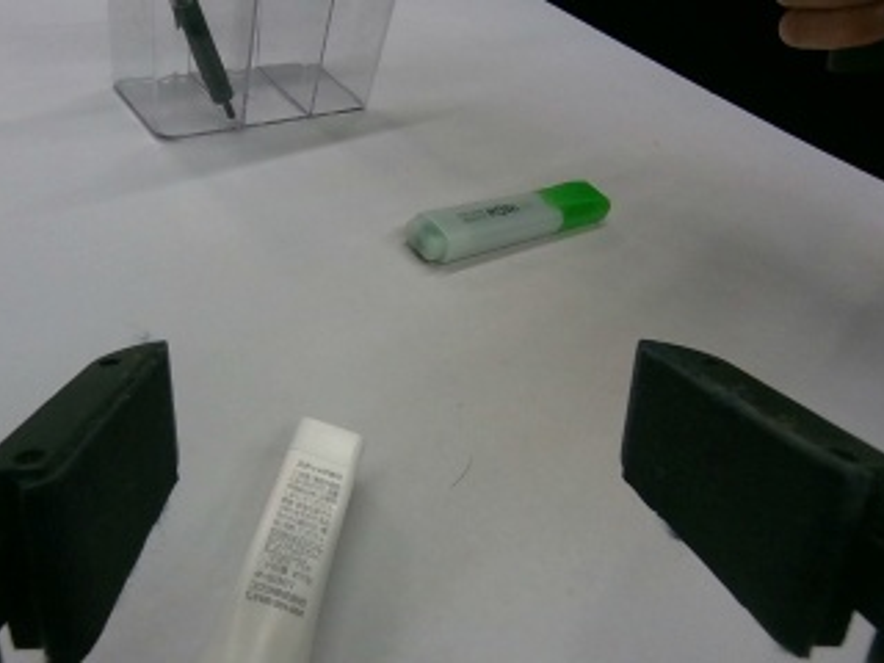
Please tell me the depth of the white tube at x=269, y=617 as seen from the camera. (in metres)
approximately 0.127 metres
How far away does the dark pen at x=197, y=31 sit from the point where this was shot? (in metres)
approximately 0.248 metres
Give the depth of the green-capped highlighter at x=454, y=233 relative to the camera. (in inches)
approximately 10.0 inches
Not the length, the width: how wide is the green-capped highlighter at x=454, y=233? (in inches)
approximately 0.9 inches
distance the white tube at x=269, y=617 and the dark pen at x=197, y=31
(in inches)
approximately 8.9 inches
